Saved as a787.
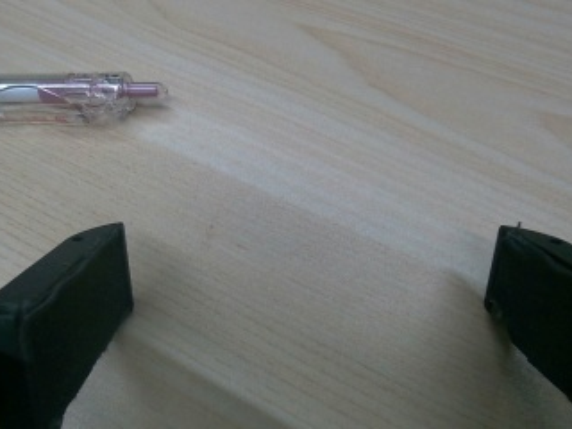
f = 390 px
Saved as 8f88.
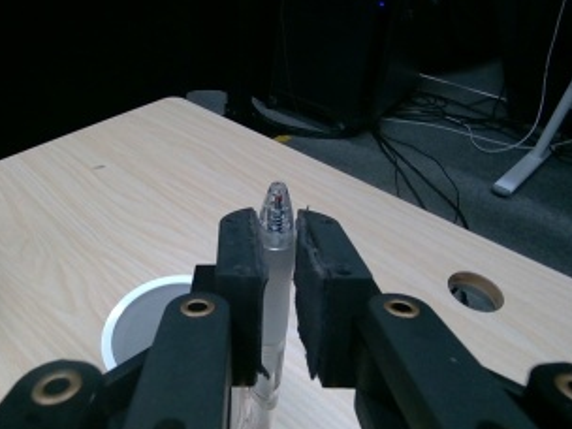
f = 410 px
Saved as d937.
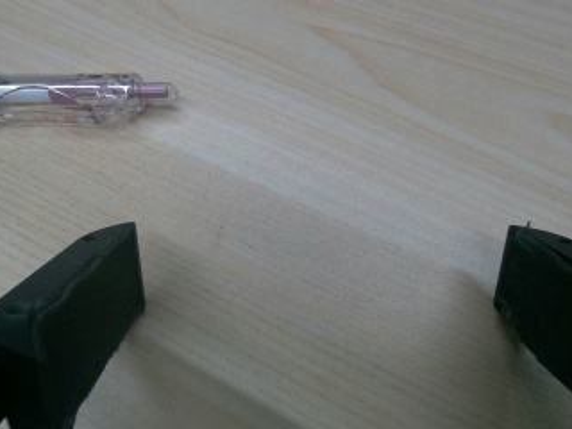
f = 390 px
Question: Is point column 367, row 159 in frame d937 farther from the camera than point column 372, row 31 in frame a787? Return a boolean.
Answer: False

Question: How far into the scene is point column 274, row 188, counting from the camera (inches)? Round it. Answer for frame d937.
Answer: 4

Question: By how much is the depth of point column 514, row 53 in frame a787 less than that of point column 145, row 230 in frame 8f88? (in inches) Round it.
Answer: 11

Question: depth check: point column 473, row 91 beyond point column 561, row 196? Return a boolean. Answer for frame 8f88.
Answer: True

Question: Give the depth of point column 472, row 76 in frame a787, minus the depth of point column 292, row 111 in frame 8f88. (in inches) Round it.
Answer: -74

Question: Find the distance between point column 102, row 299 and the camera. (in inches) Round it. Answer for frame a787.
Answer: 3

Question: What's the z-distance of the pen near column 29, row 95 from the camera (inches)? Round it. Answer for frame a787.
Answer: 5

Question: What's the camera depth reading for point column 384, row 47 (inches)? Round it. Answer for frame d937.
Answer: 6

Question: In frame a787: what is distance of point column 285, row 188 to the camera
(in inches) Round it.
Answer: 4

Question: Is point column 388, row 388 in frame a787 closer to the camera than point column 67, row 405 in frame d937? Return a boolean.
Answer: False

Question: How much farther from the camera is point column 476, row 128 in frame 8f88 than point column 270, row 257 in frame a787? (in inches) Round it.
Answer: 78

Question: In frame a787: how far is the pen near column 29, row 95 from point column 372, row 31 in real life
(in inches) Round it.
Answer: 5

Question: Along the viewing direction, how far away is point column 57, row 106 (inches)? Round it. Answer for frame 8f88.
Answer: 36

